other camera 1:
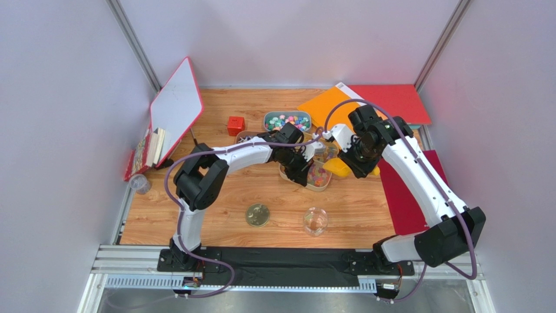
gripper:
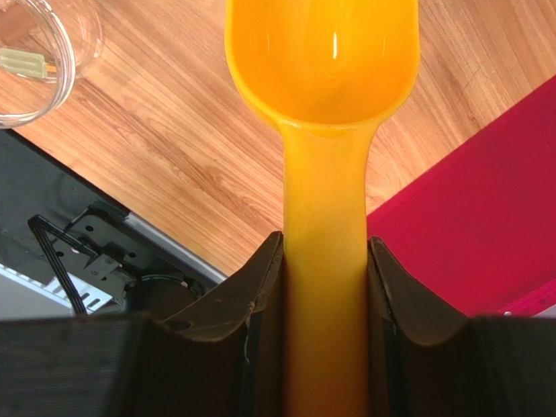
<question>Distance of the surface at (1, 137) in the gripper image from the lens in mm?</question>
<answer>326</answer>
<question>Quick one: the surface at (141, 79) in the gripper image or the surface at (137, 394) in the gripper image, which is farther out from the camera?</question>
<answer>surface at (141, 79) in the gripper image</answer>
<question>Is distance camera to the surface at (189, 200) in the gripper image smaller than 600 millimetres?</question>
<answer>Yes.</answer>
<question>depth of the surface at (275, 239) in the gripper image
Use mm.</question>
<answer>134</answer>
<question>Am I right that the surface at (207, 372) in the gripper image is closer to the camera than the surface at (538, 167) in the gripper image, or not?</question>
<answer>Yes.</answer>
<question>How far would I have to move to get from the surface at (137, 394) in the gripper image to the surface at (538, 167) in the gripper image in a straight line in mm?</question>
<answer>378</answer>
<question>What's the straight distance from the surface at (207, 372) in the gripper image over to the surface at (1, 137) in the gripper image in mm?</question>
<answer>336</answer>
